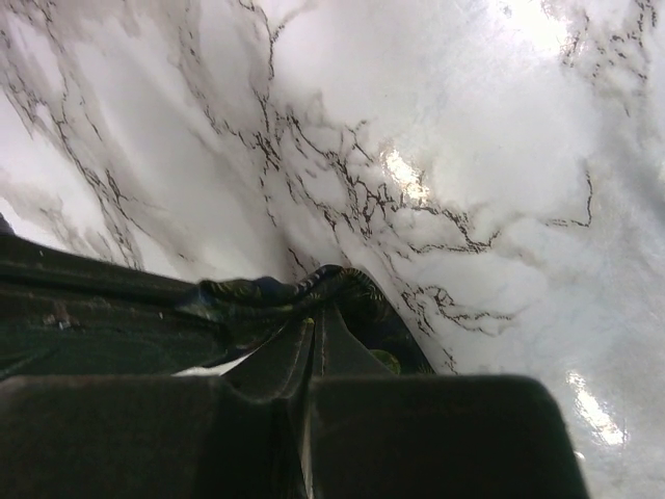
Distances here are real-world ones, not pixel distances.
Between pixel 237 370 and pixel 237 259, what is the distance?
93mm

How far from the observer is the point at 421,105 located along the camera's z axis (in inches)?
4.69

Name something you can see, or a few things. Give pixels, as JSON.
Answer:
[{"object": "folded tie fabric", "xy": [363, 301]}]

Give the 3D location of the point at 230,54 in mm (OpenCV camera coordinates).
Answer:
(-37, -69, 142)

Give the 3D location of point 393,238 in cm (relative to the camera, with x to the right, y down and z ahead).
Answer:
(1.9, -0.4, 13.6)

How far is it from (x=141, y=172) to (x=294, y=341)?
12.5cm

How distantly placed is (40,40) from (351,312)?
18.8 cm

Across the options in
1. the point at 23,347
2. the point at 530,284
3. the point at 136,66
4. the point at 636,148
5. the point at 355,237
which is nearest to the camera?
the point at 23,347

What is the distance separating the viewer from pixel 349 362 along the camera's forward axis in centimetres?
8.6

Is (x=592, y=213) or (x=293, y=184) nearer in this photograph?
(x=592, y=213)

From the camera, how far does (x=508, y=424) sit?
1.23 inches

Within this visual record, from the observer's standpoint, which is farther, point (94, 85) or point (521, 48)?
point (94, 85)

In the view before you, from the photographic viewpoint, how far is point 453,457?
3.0cm

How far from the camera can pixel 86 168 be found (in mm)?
198

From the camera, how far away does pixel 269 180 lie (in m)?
0.151

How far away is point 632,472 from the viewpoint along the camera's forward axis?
12.5cm

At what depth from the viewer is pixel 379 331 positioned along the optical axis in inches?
5.74

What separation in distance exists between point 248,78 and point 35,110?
134 mm
